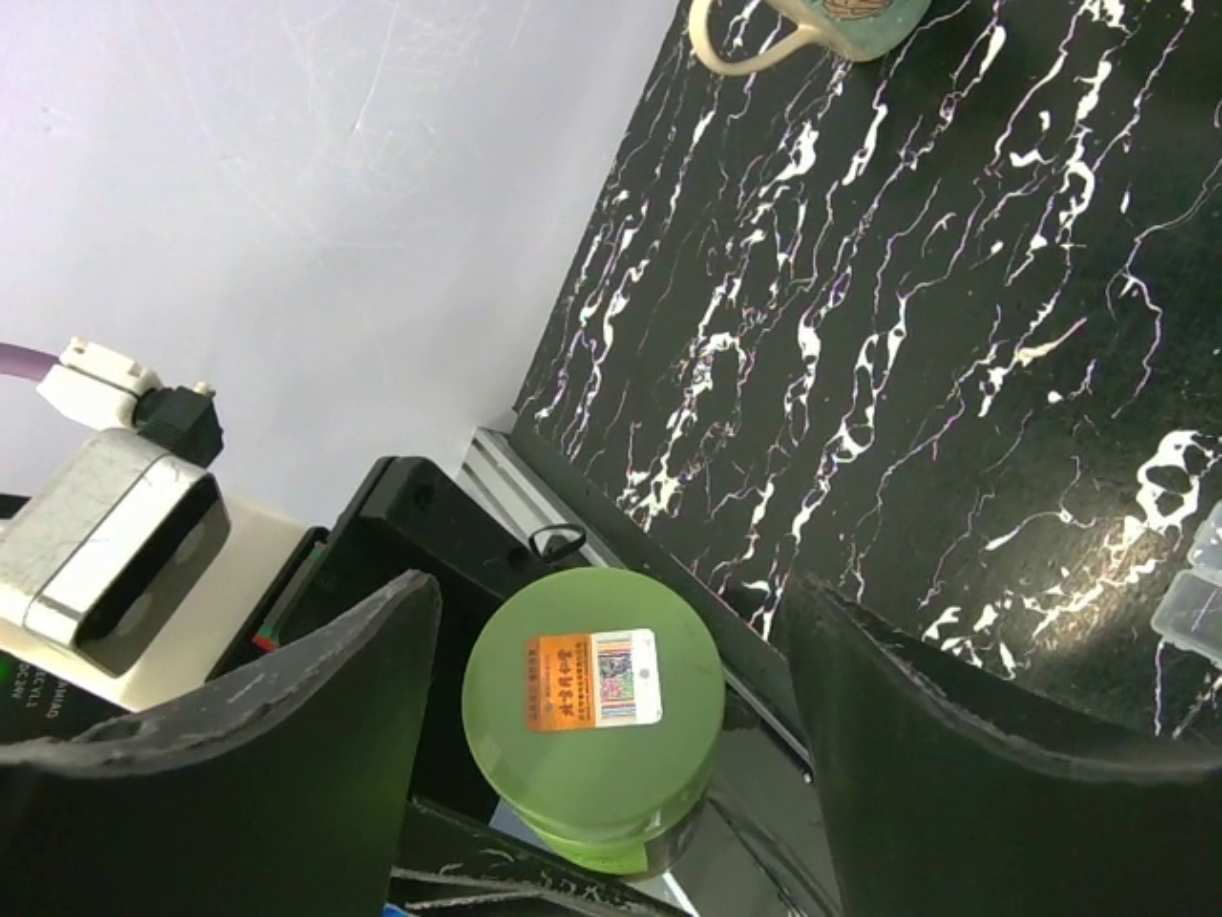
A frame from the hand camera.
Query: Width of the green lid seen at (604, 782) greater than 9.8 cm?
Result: no
